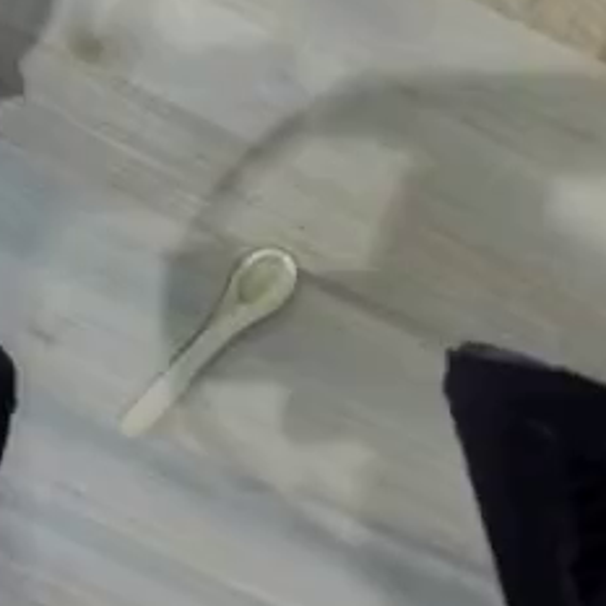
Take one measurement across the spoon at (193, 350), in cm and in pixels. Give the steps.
True size ~ 11.0 cm
Opposite edges: (121, 423), (290, 254)
Apparent size = sqrt((290 - 121)**2 + (423 - 254)**2) = 239 px
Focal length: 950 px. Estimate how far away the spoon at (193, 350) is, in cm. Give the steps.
Depth = focal length * true size / apparent size = 950 * 11.0 / 239 = 43.7 cm
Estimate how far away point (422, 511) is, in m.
0.434
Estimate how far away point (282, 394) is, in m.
0.430
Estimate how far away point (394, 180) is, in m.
0.408
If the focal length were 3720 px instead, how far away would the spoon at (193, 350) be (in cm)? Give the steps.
Depth = focal length * true size / apparent size = 3720 * 11.0 / 239 = 171.2 cm
